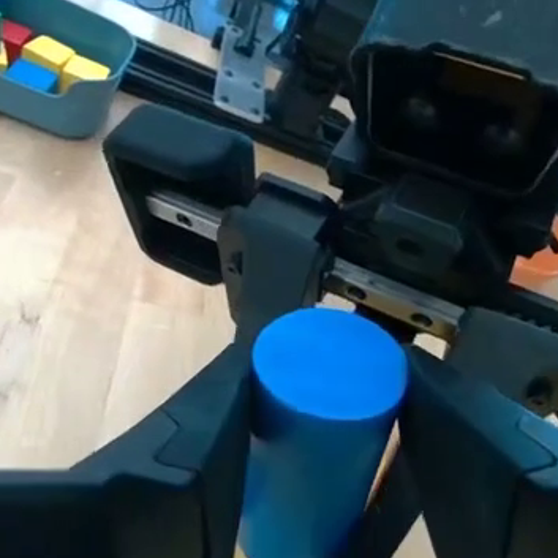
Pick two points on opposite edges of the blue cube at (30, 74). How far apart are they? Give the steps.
Physical size: about 3.4 cm
Edge pixels: (11, 66), (55, 85)
Size in pixels = sqrt((55 - 11)^2 + (85 - 66)^2) = 48 px
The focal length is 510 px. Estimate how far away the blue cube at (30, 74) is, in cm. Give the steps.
Distance = focal length * physical size / size in pixels = 510 * 3.4 / 48 = 36.1 cm
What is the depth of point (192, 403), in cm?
7.8
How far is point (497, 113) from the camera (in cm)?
10.5
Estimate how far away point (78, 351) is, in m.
0.29
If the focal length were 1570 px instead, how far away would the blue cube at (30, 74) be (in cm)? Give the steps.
Distance = focal length * physical size / size in pixels = 1570 * 3.4 / 48 = 111.2 cm
